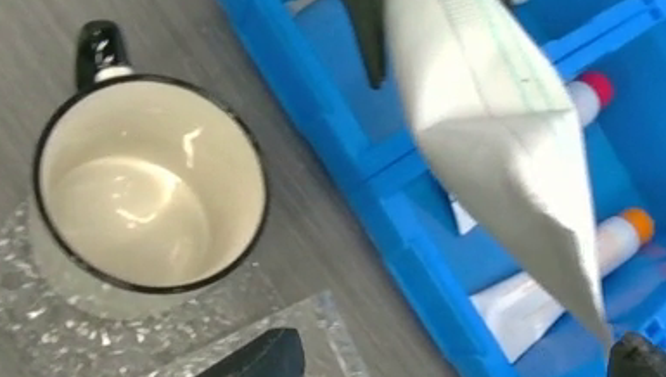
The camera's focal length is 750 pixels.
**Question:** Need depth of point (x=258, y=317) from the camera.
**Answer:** 41.1 cm

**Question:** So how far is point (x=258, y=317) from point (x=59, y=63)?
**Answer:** 16.3 cm

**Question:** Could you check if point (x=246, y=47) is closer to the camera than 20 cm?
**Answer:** no

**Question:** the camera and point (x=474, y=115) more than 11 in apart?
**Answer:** no

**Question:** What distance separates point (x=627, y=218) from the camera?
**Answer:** 48.9 cm

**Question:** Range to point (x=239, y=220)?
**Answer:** 33.5 cm

